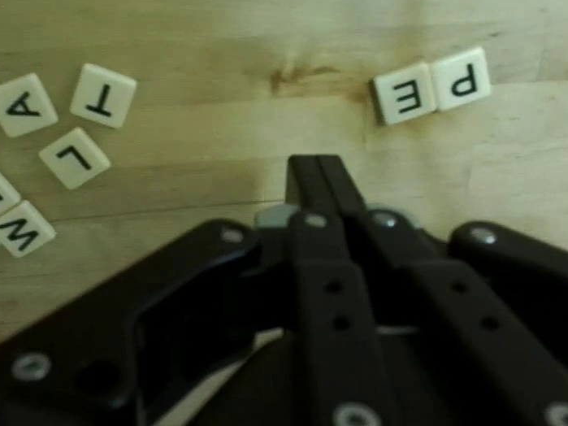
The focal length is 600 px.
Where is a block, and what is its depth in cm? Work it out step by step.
Pixel: (20, 105)
Endpoints: (9, 80), (32, 131)
Apparent size = sqrt((32 - 9)^2 + (131 - 80)^2) = 56 px
True size: about 1.9 cm
Distance from the camera = focal length * true size / apparent size = 600 * 1.9 / 56 = 20.4 cm
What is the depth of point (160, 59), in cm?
20.2
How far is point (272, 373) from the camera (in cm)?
8.7
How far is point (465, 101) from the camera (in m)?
0.209
